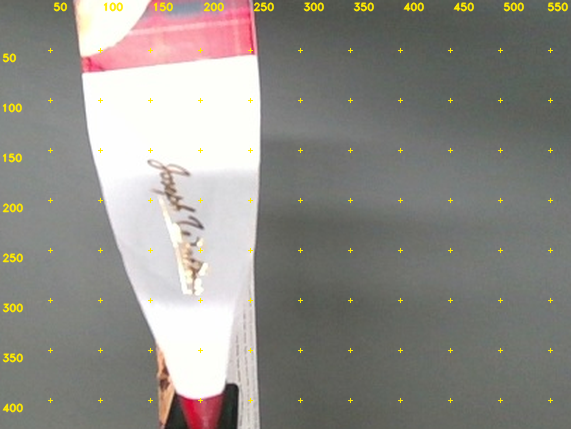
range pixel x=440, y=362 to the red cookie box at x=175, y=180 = 38.2 cm
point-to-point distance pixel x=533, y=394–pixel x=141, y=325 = 32.7 cm
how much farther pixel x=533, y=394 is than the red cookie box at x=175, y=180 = 33.7 cm
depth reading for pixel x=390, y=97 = 42.6 cm
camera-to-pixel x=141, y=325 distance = 42.7 cm
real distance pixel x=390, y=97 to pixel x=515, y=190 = 12.3 cm
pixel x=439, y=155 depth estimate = 43.4 cm
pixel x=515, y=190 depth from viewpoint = 44.1 cm
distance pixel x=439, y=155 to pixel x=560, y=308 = 16.1 cm
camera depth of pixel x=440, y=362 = 45.2 cm
